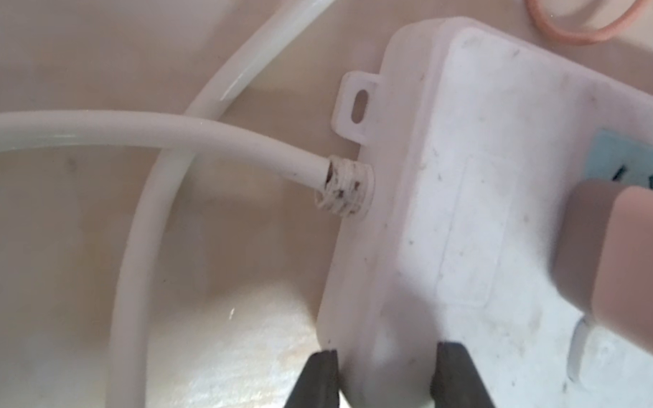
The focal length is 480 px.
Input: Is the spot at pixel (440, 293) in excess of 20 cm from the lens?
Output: no
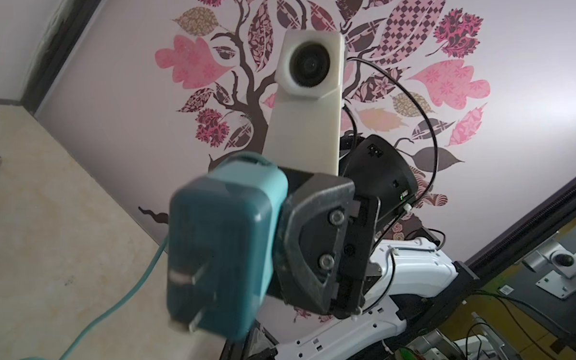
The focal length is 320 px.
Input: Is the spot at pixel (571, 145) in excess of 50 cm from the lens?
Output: yes
